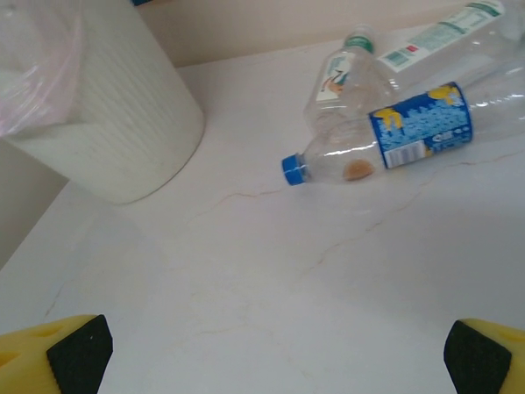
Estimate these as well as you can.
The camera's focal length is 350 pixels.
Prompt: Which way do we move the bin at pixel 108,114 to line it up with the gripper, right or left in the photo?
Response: right

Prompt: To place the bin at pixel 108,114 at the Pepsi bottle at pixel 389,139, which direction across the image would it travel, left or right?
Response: right

